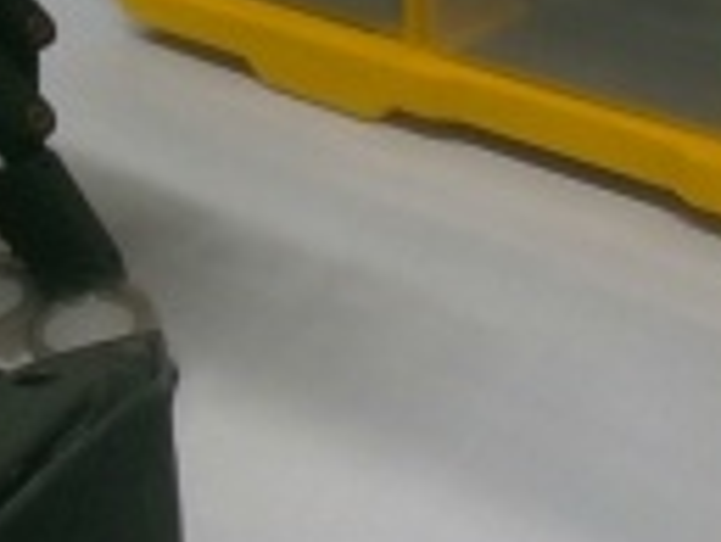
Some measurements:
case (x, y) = [36, 315]
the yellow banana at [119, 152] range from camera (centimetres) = Yellow banana not found.
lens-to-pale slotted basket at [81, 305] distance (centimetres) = Not in the image.
